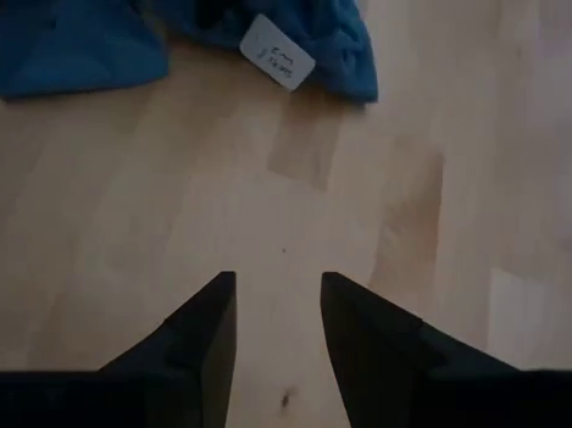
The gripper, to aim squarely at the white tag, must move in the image up.
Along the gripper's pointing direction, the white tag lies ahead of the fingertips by 0.190 m.
